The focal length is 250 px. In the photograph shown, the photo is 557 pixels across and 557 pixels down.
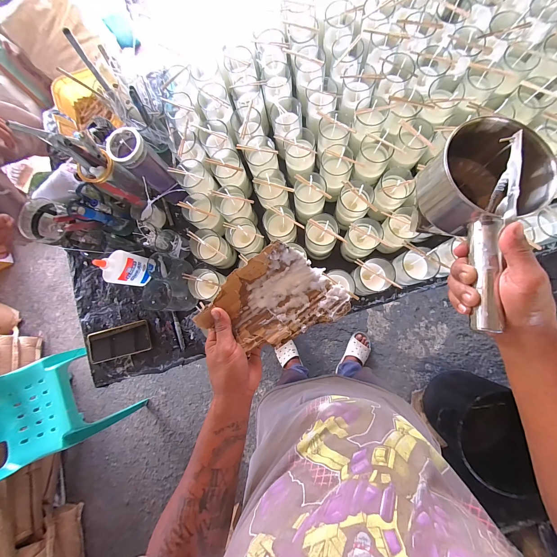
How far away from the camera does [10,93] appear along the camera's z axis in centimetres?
136.2

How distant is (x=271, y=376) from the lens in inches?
49.21

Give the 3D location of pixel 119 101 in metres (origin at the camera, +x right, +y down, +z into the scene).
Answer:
(-0.376, -0.419, 0.604)

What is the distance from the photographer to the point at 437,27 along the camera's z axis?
0.518m

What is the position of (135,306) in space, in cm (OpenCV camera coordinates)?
(-36.8, 7.2, 65.7)

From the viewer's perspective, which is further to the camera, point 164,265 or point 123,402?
point 123,402

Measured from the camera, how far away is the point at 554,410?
0.255 meters

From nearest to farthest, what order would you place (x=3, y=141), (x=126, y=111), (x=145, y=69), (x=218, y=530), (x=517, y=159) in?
(x=517, y=159), (x=218, y=530), (x=126, y=111), (x=3, y=141), (x=145, y=69)

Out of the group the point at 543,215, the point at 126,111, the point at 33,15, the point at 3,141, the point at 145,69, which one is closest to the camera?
the point at 543,215

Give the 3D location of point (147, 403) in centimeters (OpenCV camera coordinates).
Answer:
(-65.2, 62.3, 127.2)

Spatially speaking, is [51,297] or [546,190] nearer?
[546,190]

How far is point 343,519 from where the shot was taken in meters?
0.221

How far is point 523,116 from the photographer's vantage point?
513mm

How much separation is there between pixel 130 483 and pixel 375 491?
59.19 inches

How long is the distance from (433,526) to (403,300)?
43.73 inches

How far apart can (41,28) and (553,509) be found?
2.337m

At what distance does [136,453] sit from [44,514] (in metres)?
0.395

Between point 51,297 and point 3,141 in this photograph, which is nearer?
point 3,141

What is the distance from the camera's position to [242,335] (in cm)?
36.3

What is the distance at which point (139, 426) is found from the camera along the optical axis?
1.261 meters

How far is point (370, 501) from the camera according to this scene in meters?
0.239

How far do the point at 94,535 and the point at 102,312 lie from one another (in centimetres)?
132.9

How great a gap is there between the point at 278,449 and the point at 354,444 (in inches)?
4.57
